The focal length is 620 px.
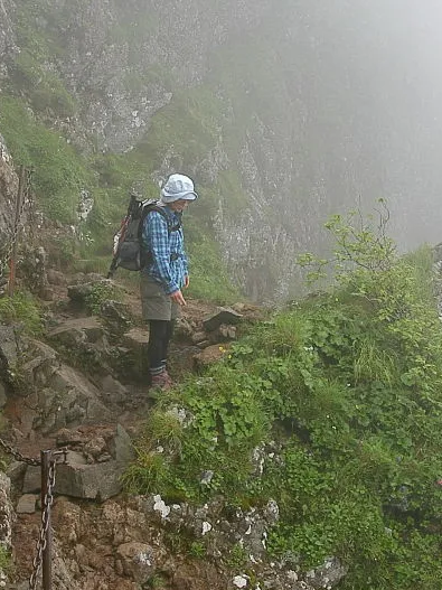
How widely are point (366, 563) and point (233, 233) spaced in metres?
17.4

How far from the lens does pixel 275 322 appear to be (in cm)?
903

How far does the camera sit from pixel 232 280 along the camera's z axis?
2172cm

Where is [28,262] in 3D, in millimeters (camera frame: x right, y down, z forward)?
(-3484, -587, 11107)

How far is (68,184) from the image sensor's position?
594 inches

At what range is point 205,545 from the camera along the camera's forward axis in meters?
6.63

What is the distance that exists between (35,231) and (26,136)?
4.13 metres

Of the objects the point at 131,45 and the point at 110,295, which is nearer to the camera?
the point at 110,295

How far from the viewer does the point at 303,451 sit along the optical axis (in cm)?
780

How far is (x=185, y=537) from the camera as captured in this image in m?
6.63

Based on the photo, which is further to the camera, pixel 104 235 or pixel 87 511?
pixel 104 235

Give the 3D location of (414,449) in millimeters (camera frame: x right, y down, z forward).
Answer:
(2493, 1995, 8063)

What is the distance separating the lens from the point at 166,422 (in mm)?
7300

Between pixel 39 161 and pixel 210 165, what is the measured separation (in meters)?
9.38

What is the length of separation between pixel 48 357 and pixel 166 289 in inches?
75.0

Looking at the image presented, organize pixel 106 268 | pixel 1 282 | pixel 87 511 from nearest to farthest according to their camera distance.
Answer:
pixel 87 511 → pixel 1 282 → pixel 106 268

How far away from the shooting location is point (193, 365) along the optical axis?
8953mm

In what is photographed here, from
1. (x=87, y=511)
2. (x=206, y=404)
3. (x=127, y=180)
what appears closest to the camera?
(x=87, y=511)

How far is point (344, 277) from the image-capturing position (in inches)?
394

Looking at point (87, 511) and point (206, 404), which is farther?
point (206, 404)

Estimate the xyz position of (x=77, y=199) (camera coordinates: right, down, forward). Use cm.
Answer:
(-349, -231, 1498)

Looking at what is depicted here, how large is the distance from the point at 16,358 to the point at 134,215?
2.53 meters

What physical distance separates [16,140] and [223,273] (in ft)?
22.8
